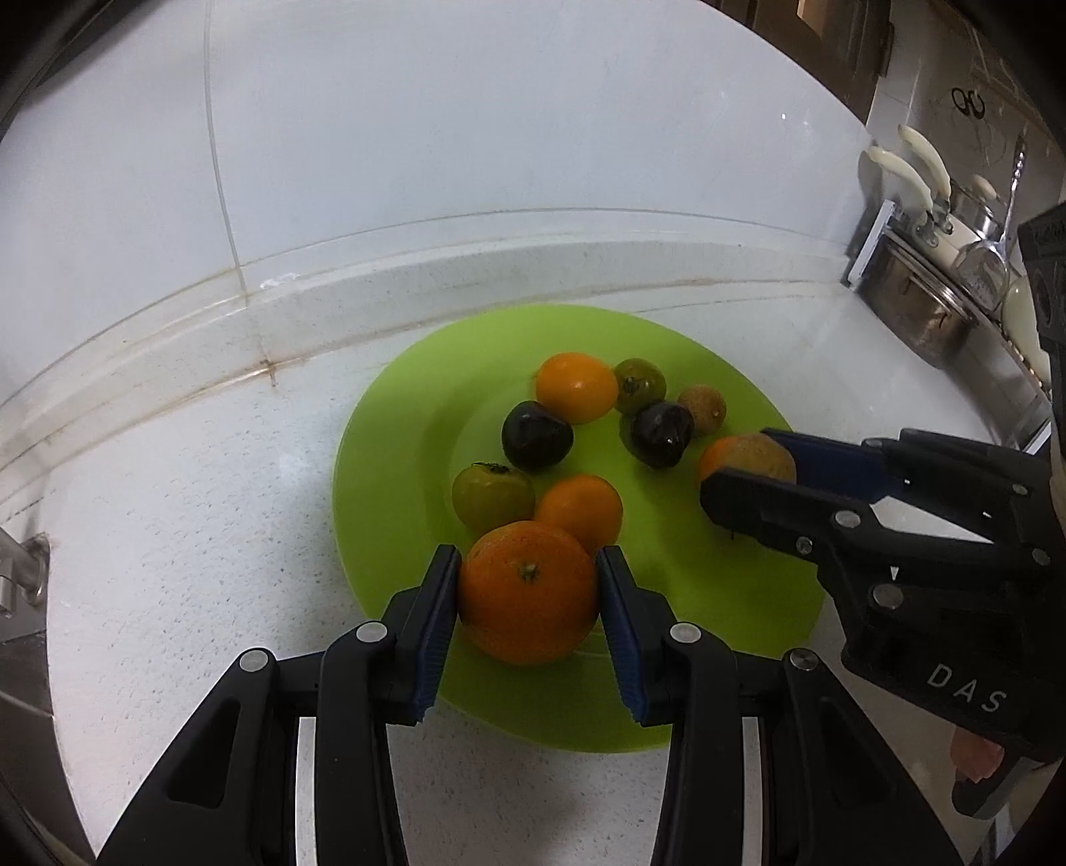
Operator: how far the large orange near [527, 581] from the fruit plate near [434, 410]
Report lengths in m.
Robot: 0.105 metres.
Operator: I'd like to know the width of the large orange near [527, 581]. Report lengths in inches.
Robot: 1.4 inches.
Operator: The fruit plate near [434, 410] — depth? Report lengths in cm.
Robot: 17.7 centimetres.
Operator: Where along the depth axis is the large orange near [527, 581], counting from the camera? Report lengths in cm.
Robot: 9.5 centimetres.
